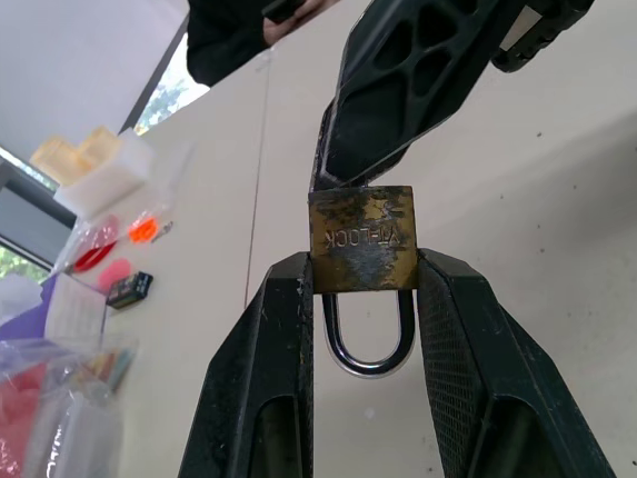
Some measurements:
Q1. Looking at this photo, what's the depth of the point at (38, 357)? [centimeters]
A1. approx. 33.4 centimeters

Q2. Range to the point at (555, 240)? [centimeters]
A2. approx. 22.7 centimeters

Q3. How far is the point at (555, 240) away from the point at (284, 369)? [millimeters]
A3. approx. 209 millimeters

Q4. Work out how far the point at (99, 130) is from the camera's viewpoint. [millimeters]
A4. approx. 571 millimeters

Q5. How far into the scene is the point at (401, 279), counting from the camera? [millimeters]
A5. approx. 98 millimeters

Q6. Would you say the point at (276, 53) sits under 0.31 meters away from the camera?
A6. no

